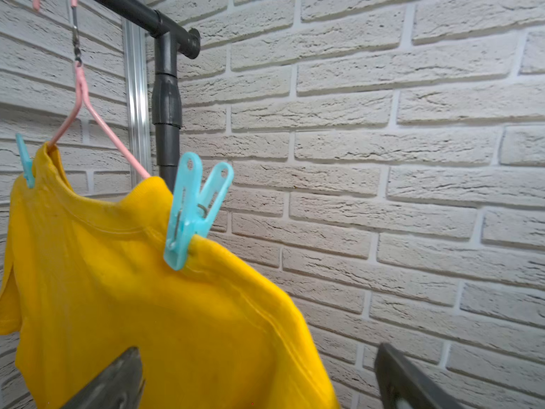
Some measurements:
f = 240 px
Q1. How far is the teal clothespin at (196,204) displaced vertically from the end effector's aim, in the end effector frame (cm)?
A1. The teal clothespin at (196,204) is 4.1 centimeters up.

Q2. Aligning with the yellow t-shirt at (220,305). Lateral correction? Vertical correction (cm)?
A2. Just 2.0 centimeters left and 0.1 centimeters up.

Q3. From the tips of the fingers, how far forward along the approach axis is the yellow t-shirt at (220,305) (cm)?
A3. The yellow t-shirt at (220,305): 2.2 centimeters.

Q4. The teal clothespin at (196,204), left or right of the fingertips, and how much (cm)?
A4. Just about 3.1 centimeters left.

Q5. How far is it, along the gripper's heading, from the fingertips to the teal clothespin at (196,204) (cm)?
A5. 4.4 centimeters or so.

